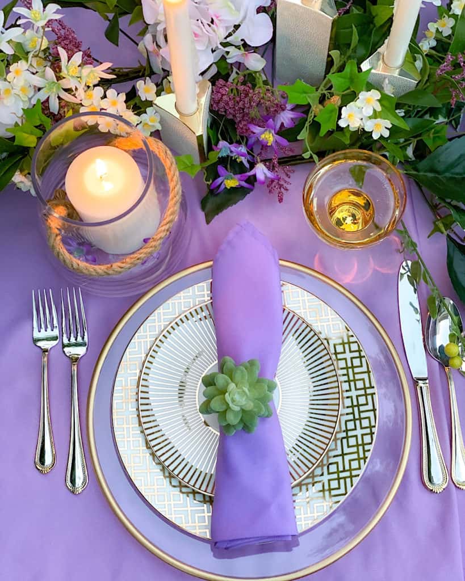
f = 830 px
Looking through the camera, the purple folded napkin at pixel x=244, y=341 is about 0.789 m away.
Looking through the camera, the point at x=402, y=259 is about 0.874 m away.
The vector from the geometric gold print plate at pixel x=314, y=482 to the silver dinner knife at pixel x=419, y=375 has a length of 0.153 m.
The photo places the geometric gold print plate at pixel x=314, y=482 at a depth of 0.804 m.
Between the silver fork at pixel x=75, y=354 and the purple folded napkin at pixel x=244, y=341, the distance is 0.184 m.
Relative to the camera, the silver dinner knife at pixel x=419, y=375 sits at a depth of 0.838 m.
